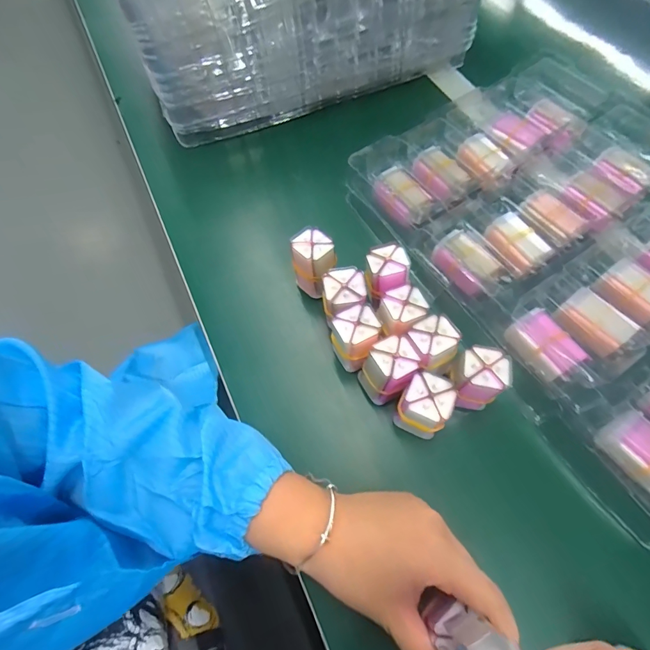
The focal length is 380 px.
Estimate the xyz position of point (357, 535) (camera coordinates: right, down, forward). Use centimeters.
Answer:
(2.1, 13.4, 24.3)

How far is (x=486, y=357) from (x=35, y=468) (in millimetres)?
313

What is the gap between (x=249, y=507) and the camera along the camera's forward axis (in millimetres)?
248

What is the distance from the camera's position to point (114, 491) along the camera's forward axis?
0.25 metres

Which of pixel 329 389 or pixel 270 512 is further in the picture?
pixel 329 389

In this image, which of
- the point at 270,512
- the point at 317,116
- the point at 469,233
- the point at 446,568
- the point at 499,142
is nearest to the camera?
the point at 446,568

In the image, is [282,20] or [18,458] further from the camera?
[282,20]

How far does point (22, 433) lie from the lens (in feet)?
0.76

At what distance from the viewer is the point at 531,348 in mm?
319

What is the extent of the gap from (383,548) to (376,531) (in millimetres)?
10

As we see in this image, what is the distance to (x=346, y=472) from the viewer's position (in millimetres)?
323

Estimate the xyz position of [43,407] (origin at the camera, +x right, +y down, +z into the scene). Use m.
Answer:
(-0.178, 0.052, 0.242)

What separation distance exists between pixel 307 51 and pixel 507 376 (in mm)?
413

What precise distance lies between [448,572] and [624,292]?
0.28m

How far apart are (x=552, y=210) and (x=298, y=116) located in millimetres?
326

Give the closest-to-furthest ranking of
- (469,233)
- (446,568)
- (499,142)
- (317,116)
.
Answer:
(446,568) < (469,233) < (499,142) < (317,116)

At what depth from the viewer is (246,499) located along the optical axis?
0.25 m

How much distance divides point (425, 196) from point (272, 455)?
0.954ft

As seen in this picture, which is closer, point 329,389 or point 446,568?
point 446,568

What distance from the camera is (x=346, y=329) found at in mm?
300

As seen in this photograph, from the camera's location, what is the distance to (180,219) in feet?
1.49

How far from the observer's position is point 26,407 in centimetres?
23.4

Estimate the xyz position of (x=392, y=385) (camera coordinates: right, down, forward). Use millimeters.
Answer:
(53, 47, 298)
